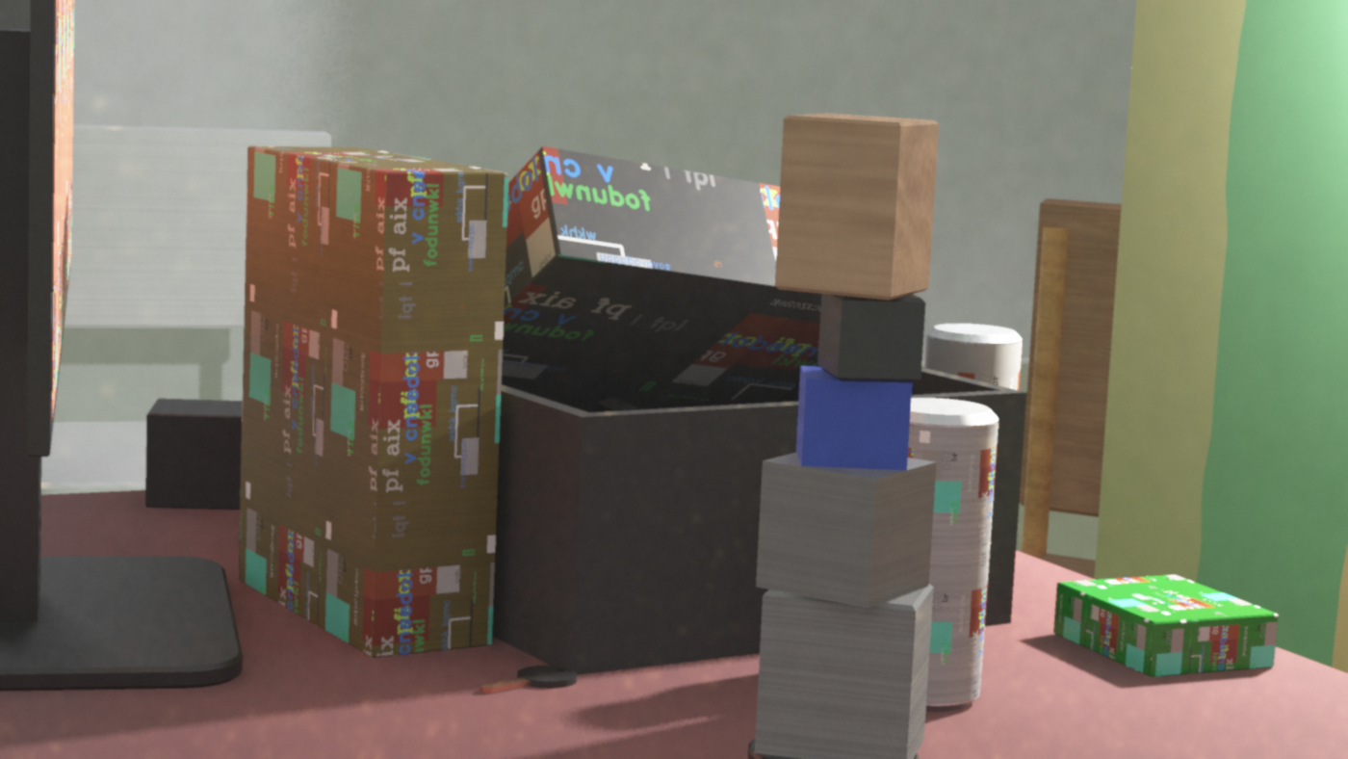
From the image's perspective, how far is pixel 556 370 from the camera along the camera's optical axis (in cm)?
131.7

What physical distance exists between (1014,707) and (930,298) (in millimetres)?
3024

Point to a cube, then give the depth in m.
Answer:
(871,338), 0.778 m

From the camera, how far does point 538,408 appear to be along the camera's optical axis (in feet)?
3.786

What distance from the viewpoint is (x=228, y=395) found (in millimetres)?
3769

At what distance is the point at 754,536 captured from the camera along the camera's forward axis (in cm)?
118.1

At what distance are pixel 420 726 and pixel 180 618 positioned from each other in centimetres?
17.6

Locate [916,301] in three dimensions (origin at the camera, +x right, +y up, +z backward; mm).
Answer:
(76, 24, -779)

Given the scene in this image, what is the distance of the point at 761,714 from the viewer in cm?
79.9

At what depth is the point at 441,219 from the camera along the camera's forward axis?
44.73 inches

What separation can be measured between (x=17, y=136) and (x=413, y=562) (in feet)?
0.862

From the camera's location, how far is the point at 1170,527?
1.783m

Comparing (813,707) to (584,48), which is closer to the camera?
(813,707)

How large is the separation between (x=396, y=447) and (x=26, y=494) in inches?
6.71

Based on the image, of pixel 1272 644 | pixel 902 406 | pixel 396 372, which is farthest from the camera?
pixel 1272 644

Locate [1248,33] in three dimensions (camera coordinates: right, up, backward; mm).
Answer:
(391, 236, -1694)

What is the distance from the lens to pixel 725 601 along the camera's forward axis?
1.178 meters

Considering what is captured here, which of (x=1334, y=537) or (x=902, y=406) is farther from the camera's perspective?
(x=1334, y=537)
